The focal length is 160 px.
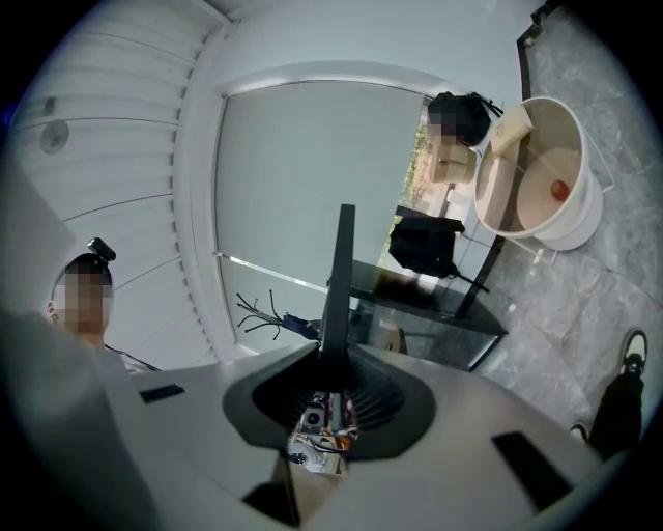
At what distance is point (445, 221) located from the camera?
2.418ft

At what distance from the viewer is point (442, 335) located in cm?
92.6

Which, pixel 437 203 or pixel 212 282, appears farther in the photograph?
pixel 212 282

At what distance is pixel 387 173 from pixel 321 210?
53.8 cm

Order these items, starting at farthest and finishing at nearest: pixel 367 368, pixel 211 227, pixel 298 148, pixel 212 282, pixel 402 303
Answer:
1. pixel 212 282
2. pixel 211 227
3. pixel 298 148
4. pixel 402 303
5. pixel 367 368

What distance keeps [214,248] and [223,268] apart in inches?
10.04

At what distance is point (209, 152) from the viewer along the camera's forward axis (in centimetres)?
107.4

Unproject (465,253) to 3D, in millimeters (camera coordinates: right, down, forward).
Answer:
(832, -76, 811)

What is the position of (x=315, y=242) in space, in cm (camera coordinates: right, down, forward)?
(-14.4, -19.1, 125.0)

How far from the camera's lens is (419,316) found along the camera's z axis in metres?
0.649

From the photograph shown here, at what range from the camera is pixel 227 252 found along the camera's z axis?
153.3 centimetres

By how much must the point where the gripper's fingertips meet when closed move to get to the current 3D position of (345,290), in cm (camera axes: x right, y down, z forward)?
(1.6, -3.4, 0.9)

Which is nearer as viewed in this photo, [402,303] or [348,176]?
[402,303]

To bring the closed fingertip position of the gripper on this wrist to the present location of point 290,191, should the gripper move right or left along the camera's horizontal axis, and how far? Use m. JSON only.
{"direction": "left", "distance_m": 0.326}

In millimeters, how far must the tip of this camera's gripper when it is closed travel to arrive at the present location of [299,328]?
906

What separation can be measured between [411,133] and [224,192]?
1.660 metres

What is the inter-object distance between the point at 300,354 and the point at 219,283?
7.181 feet

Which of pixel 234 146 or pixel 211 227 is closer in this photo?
pixel 234 146

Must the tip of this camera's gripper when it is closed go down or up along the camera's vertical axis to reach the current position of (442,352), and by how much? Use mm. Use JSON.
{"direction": "down", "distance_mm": 547}

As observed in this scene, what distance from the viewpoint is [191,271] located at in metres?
1.436

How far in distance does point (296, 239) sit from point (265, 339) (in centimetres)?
161.9

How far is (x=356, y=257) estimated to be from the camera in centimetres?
121.8

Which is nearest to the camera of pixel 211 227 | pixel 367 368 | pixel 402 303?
pixel 367 368

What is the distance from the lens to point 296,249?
4.314 ft

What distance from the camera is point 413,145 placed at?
81.8 centimetres

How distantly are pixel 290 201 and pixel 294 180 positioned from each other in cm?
16.4

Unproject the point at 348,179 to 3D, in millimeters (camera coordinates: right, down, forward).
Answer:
(107, -600, 1011)
